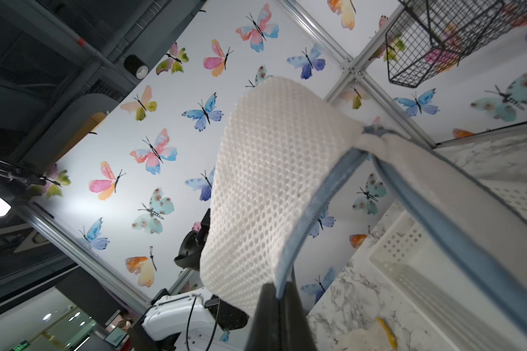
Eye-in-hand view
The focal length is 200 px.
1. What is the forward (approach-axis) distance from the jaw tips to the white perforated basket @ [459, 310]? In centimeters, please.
15.9
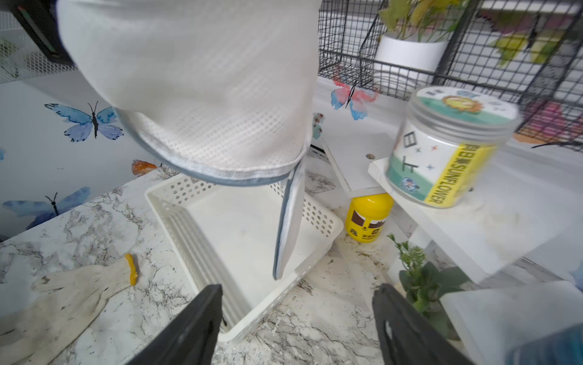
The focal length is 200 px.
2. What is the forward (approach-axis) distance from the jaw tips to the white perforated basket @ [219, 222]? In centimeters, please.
31.6
